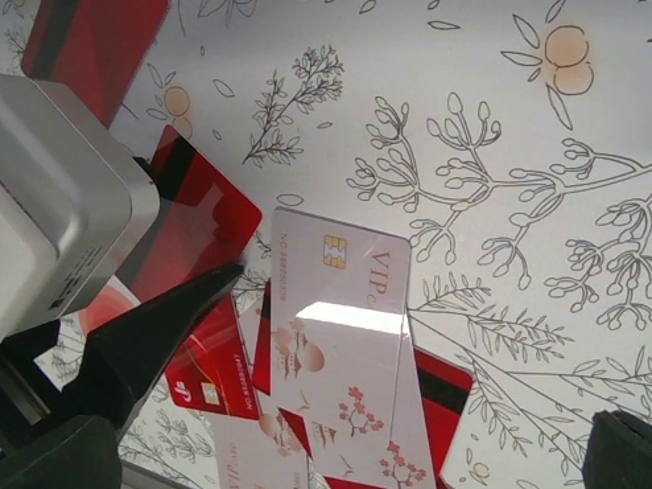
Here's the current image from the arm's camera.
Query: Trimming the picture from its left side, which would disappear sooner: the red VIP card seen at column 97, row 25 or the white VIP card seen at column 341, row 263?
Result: The red VIP card
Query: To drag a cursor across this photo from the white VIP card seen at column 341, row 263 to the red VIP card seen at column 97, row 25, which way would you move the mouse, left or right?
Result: Left
